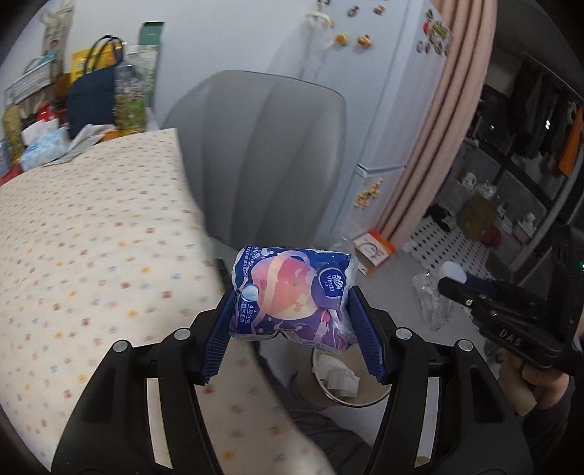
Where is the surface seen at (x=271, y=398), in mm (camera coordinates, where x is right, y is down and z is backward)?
(-15, 124, -136)

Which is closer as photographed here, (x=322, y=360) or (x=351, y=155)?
(x=322, y=360)

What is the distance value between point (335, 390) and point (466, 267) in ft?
5.64

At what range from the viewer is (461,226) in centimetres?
201.8

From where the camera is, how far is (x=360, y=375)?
1.942 feet

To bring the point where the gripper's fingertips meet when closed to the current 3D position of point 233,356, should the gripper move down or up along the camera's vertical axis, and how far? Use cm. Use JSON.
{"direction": "down", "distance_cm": 5.9}

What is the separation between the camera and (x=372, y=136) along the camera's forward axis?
79.7cm

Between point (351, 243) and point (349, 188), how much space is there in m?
0.25

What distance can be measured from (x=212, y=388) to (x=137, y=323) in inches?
3.17

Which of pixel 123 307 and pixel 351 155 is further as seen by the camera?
pixel 351 155

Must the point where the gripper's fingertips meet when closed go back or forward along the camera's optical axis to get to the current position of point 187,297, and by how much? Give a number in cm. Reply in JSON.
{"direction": "forward", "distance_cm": 4.4}

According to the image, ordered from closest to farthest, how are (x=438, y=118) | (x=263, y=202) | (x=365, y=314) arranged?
(x=365, y=314) → (x=263, y=202) → (x=438, y=118)

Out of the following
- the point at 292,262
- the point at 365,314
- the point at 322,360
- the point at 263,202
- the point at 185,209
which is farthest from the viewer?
the point at 322,360

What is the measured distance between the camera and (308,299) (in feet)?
0.34

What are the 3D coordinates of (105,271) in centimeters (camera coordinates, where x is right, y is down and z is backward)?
(-18.4, 3.7, -16.3)

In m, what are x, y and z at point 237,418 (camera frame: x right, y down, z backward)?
(-0.037, 0.127, -0.112)

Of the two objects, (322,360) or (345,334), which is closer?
(345,334)

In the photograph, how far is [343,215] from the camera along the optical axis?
1053 millimetres

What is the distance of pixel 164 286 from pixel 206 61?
3.118 ft

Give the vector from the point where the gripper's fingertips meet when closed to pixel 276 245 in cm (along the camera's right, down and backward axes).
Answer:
(-3.3, -1.0, -35.6)

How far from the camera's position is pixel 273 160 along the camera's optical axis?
0.47 m

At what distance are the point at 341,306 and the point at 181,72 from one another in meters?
1.01

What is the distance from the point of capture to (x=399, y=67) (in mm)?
583

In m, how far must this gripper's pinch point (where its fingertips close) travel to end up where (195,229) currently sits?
0.16

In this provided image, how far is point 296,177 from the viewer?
427 millimetres

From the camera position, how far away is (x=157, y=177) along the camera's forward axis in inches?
11.60
